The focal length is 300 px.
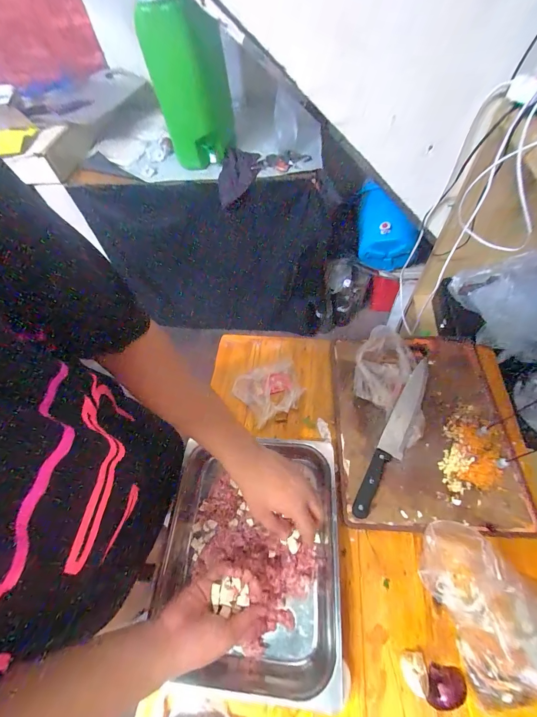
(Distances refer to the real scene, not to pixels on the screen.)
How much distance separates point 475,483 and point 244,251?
3.782ft

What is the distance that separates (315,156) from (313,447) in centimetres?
99.8

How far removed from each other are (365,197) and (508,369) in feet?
2.373

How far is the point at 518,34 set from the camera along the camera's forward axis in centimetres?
43.9

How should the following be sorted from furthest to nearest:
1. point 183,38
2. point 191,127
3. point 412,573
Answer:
point 191,127 > point 183,38 > point 412,573

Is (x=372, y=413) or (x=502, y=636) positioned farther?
(x=372, y=413)

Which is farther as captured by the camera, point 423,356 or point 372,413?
point 423,356

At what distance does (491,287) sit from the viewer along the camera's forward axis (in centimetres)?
77.9

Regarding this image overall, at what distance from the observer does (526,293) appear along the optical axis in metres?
0.741

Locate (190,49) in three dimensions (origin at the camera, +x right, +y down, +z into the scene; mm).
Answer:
(-220, -874, 839)

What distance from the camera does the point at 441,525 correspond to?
415 millimetres

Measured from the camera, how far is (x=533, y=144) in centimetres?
44.9

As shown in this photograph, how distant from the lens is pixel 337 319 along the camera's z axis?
1.537 meters

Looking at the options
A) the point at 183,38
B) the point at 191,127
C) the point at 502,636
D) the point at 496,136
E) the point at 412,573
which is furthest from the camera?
the point at 191,127

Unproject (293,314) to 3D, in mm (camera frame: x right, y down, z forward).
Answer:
(130, -228, 1545)

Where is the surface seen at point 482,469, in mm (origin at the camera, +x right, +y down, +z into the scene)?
(355, 184, 492)

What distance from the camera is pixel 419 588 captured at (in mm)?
440

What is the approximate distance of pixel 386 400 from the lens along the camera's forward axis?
1.861 feet

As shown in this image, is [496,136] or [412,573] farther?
[496,136]

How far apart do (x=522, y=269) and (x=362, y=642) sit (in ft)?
2.830

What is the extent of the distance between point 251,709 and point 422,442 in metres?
0.456

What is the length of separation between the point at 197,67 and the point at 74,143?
0.644m

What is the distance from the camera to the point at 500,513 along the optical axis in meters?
0.466
